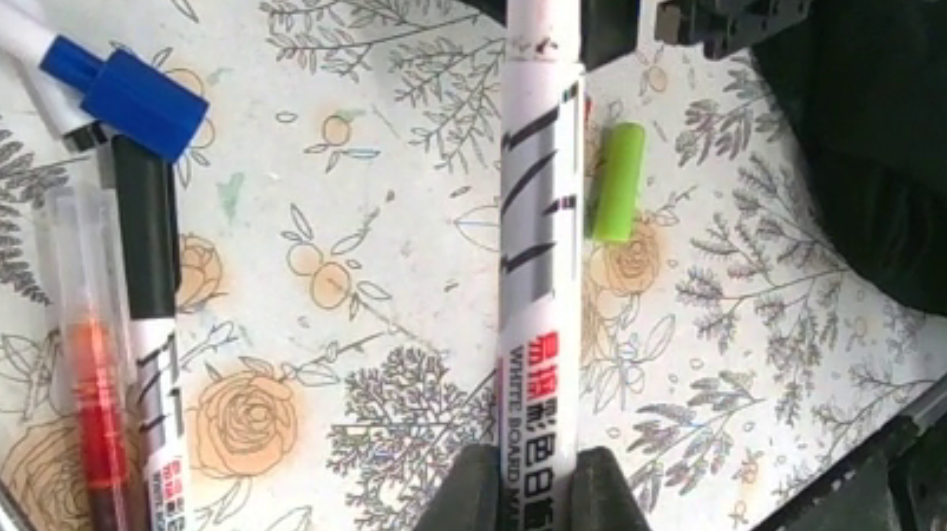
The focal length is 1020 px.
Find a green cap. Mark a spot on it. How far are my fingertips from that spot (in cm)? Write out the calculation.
Where the fingertips would meet: at (537, 471), depth ≈ 14.9 cm
Green cap: at (615, 208), depth ≈ 32.9 cm
Ahead = object depth - fingertip depth = 32.9 - 14.9 = 18.0 cm
Right of the fingertips ≈ 2.2 cm
Down from the fingertips ≈ -6.1 cm
Total distance = √(ahead² + right² + down²) = √(18.0² + 2.2² + (-6.1)²) = 19.1 cm
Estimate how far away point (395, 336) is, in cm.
28.2
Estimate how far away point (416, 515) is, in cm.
28.3
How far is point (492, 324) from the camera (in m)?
0.304
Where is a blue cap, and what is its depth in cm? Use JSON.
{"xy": [135, 102], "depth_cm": 21.7}
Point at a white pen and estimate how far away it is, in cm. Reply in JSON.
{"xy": [539, 57], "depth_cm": 11.4}
